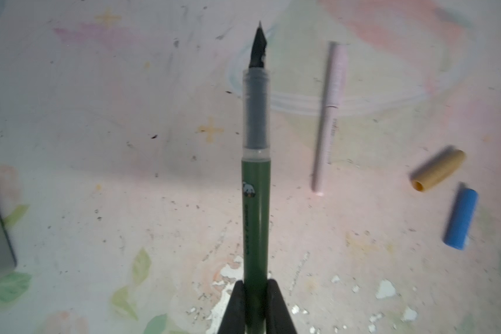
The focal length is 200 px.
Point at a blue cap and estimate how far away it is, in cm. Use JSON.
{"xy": [467, 198], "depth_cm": 20.0}
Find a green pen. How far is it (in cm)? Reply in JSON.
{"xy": [255, 218], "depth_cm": 8.0}
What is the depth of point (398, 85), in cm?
20.8
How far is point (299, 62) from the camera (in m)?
0.200
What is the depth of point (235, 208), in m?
0.190
